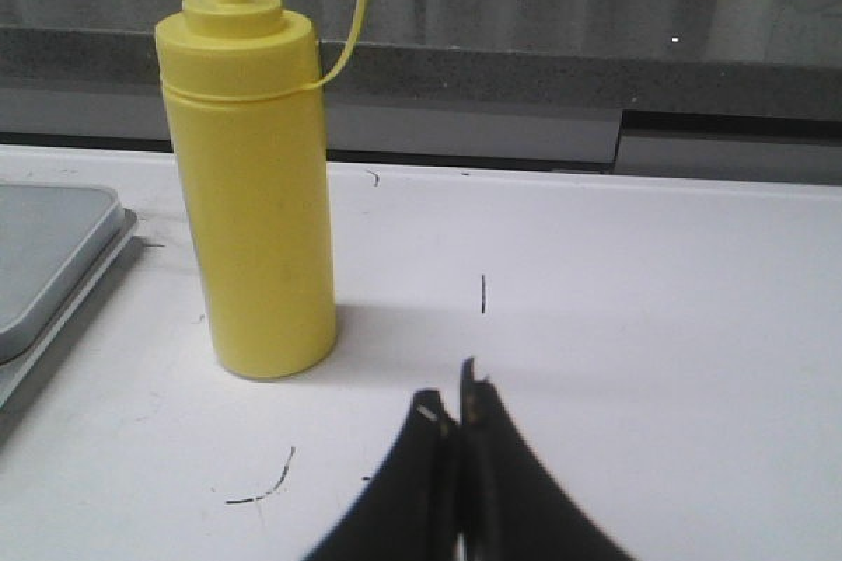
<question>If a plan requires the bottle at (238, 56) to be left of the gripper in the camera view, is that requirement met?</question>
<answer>yes</answer>
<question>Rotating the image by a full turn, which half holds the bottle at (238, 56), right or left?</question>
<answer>left</answer>
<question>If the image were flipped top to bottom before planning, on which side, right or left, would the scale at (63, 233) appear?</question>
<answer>left</answer>
